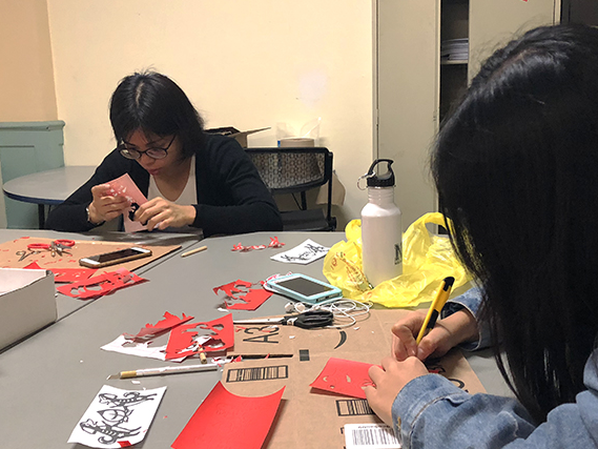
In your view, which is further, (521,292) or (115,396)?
(115,396)

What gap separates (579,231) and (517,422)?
0.18 metres

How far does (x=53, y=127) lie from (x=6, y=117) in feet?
0.97

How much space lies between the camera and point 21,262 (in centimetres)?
130

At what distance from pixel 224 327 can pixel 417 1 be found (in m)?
2.21

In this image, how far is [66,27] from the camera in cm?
335

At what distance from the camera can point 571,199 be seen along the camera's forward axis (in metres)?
0.47

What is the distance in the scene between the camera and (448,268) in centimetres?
106

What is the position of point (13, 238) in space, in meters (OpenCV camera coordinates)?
(-0.78, 0.04, 1.56)

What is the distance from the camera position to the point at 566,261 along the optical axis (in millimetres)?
483

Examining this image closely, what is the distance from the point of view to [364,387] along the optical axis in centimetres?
68

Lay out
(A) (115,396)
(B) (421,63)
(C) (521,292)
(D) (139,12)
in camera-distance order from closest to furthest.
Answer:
(C) (521,292) → (A) (115,396) → (B) (421,63) → (D) (139,12)

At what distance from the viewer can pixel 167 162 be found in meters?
1.72

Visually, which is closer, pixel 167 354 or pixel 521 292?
pixel 521 292

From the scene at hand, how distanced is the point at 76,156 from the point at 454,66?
2.30 meters

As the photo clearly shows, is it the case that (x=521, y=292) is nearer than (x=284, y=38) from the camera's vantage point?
Yes

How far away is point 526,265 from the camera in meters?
0.51

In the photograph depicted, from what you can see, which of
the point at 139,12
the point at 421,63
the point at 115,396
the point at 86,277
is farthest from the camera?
the point at 139,12

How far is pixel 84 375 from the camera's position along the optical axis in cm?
77

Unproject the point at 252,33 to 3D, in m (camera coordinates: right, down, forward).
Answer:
(-0.26, -1.08, 3.13)

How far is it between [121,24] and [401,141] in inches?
70.9

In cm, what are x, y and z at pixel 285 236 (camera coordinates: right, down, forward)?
(-4, 3, 152)

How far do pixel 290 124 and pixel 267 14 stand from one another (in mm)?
623
